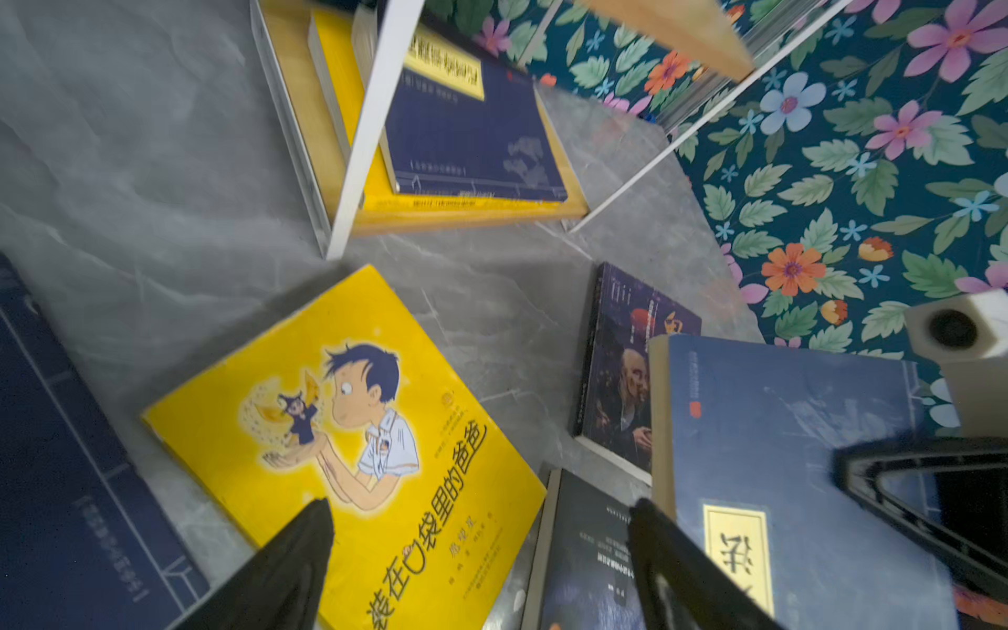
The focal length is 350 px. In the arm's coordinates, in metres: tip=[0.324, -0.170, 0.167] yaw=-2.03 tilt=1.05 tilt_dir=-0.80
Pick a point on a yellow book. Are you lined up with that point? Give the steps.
Yellow book: at (349, 436)
Where the gripper would land if it went straight down: (355, 522)
Error right in the image ≈ -0.010 m
Error up in the image ≈ 0.043 m
Image right, in the arm's axes = (cos(yaw), sin(yaw)) = (cos(-2.03), sin(-2.03)) = (-0.443, -0.896)
Image up, in the arm's axes = (-sin(yaw), cos(yaw)) = (0.896, -0.443)
Move = error right * image right + error up * image up = -0.010 * (-0.443, -0.896) + 0.043 * (0.896, -0.443) = (0.043, -0.010) m
Goal = tip + move = (0.324, -0.170) + (0.043, -0.010) = (0.367, -0.180) m
Length of the move = sqrt(0.043^2 + (-0.010)^2) = 0.044 m
Lined up (within 0.02 m)? 0.044 >= 0.02, so no
